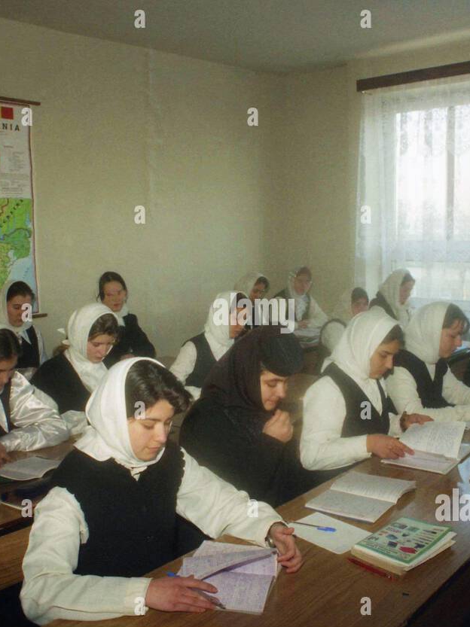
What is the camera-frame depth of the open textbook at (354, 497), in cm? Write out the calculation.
Edges: (305, 506), (415, 483)
True span parallel to the image plane ≈ 35.2 cm
Apparent span = sqrt((415 - 305)^2 + (506 - 483)^2) = 112 px
Focal length ≈ 650 px
Depth = focal length * true span / apparent span = 650 * 35.2 / 112 = 204.3 cm
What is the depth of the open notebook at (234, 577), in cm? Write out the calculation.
Edges: (177, 573), (278, 573)
True span parallel to the image plane ≈ 24.4 cm
Apparent span = 278 - 177 = 101 px
Depth = focal length * true span / apparent span = 650 * 24.4 / 101 = 157.0 cm
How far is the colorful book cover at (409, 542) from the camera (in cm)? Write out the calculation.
Edges: (352, 549), (455, 534)
True span parallel to the image plane ≈ 27.3 cm
Apparent span = sqrt((455 - 352)^2 + (549 - 534)^2) = 104 px
Depth = focal length * true span / apparent span = 650 * 27.3 / 104 = 170.6 cm
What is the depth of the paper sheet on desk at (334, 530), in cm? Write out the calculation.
Edges: (289, 524), (370, 532)
True span parallel to the image plane ≈ 22.5 cm
Apparent span = sqrt((370 - 289)^2 + (532 - 524)^2) = 81 px
Depth = focal length * true span / apparent span = 650 * 22.5 / 81 = 180.6 cm
